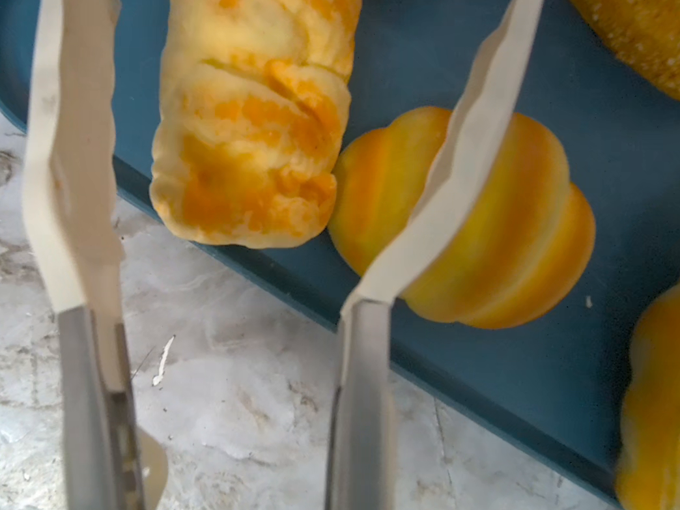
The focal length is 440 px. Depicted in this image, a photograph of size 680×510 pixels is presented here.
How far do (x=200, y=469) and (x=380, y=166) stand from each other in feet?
0.411

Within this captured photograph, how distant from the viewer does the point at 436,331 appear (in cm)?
19.1

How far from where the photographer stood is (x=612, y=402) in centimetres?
21.8

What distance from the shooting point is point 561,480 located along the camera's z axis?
0.709 feet

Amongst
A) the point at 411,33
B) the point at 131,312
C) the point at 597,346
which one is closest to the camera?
the point at 131,312

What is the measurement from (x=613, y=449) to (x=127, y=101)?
24.3cm

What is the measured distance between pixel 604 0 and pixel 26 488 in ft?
0.883

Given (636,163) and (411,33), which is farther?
(636,163)

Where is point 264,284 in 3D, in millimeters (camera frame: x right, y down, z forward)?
(-28, 10, 158)

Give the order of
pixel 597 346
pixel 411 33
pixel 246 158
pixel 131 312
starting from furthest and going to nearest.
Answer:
pixel 597 346 > pixel 411 33 > pixel 131 312 > pixel 246 158

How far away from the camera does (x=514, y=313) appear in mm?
162

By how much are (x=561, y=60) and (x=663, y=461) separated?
0.478 ft

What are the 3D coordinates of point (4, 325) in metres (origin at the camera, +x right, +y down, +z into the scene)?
(-0.123, 0.025, 0.138)

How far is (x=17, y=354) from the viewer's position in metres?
0.139

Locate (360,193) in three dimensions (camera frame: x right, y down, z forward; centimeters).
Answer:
(0.5, -1.9, 15.2)

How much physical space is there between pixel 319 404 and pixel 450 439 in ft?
0.192

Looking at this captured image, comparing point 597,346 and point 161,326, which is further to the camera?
point 597,346

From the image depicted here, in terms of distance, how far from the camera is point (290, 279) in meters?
0.170

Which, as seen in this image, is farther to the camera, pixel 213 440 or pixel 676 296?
pixel 676 296

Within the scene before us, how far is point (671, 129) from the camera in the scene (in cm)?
22.2

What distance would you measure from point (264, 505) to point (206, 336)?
68 millimetres

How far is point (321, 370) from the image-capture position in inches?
7.05

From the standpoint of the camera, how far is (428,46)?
0.605 ft
